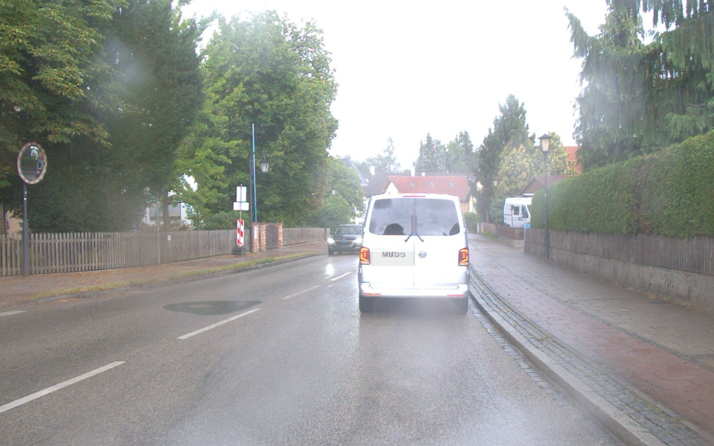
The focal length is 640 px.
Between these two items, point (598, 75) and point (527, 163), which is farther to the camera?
point (527, 163)

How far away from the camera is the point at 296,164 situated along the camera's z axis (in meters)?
36.5

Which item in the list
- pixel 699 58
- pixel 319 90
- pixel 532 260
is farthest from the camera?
pixel 319 90

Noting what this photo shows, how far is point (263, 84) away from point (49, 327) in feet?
95.1

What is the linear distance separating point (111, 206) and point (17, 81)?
5.16 metres

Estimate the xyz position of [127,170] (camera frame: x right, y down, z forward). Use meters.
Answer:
(-6.50, -1.42, 18.25)

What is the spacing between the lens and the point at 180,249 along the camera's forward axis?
22.1 metres

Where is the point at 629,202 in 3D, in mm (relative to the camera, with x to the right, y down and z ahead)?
(5548, -405, 13027)

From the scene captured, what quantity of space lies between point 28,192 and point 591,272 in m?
14.9

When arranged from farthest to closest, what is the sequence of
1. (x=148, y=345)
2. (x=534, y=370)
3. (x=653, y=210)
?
(x=653, y=210) > (x=148, y=345) > (x=534, y=370)

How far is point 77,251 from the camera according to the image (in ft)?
56.1

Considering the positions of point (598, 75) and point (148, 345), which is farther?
point (598, 75)

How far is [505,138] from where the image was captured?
53.1m

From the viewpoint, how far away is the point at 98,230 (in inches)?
718

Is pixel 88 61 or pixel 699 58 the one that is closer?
pixel 699 58

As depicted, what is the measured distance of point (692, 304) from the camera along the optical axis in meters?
10.1

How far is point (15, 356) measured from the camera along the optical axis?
23.7 ft

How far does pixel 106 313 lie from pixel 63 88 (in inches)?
209

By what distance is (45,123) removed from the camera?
14.7 metres

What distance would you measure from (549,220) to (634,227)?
9512mm

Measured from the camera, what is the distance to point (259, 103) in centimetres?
3737

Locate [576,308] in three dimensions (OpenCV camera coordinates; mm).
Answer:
(3505, 1306, 10222)

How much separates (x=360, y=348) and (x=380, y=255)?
2.59 m
